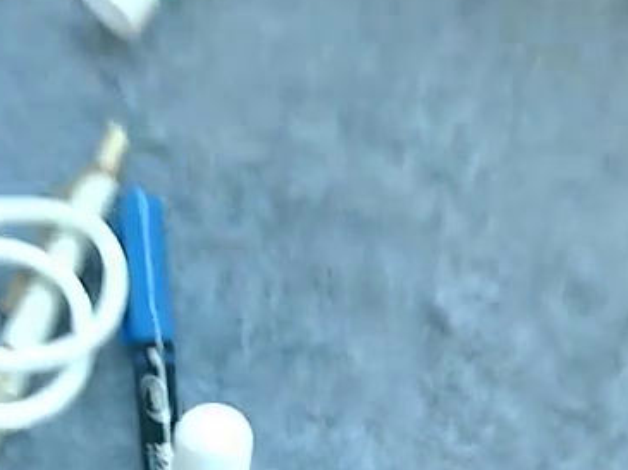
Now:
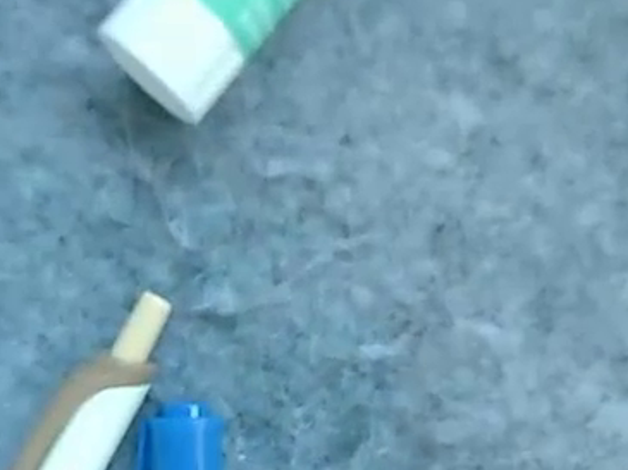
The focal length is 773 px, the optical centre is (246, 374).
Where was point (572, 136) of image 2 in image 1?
[351, 29]
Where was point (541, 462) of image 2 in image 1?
[354, 208]
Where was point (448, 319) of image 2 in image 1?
[291, 133]
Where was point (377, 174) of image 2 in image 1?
[244, 59]
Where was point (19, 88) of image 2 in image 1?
[37, 33]
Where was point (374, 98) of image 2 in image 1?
[238, 20]
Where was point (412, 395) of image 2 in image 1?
[274, 178]
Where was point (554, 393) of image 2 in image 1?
[358, 168]
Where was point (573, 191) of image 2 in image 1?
[356, 58]
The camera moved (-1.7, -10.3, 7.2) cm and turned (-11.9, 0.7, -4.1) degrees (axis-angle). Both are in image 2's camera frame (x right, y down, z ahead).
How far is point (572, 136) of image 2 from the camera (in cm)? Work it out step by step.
Same point in image 1: (351, 29)
Lens distortion: small
Without the rotation = (351, 29) rotated by (11.9, -0.7, 4.1) degrees = (388, -176)
Disparity in y = -176 − 136 = -312 px
Pixels from centre = -176 − 374 = -550 px
Depth = (focal length × move down − pixels from centre × move ahead) ÷ disparity = (773 × (-10.3) − (-550) × 7.2) ÷ (-312) = (-7961.9 − (-3960)) ÷ (-312) = -4001.9 ÷ (-312) = 12.8 cm
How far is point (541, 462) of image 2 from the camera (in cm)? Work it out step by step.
Same point in image 1: (354, 208)
Lens distortion: small
Without the rotation = (354, 208) rotated by (11.9, -0.7, 4.1) degrees = (370, 39)
Disparity in y = 39 − 462 = -423 px
Pixels from centre = 39 − 374 = -335 px
Depth = (focal length × move down − pixels from centre × move ahead) ÷ disparity = (773 × (-10.3) − (-335) × 7.2) ÷ (-423) = (-7961.9 − (-2412)) ÷ (-423) = -5549.9 ÷ (-423) = 13.1 cm
